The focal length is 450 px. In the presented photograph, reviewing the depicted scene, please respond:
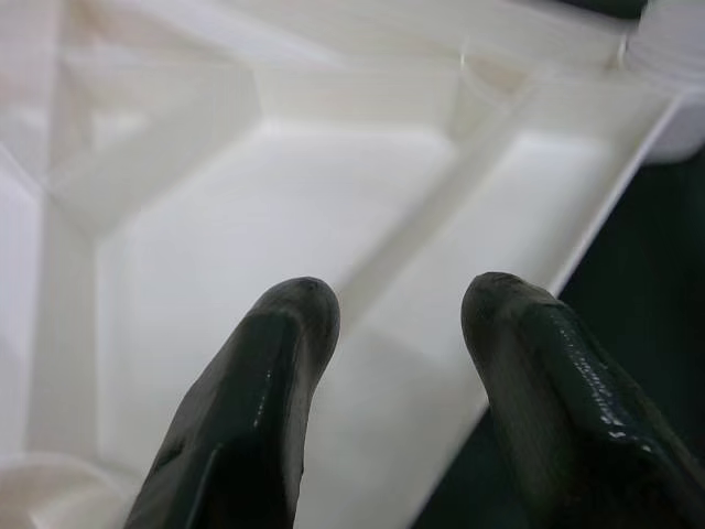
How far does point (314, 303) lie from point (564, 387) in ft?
0.145

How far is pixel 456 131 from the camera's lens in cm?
19.7

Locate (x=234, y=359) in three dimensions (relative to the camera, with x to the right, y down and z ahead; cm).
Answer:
(-1.8, 1.4, 6.6)

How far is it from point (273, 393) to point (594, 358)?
0.045 metres

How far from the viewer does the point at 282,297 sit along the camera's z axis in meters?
0.083

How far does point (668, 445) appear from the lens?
5.6 centimetres

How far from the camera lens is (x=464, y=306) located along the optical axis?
102mm

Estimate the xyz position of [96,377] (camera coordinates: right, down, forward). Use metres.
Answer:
(-0.082, 0.036, 0.141)

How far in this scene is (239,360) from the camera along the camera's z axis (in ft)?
0.216

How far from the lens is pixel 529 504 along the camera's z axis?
6.8cm

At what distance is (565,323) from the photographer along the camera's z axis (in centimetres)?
7.0

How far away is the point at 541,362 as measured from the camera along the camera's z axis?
0.065 m

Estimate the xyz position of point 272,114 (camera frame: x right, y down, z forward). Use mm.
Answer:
(-40, -72, 217)

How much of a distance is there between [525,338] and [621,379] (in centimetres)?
1.4

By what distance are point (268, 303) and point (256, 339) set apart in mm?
12

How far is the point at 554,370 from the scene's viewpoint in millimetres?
63
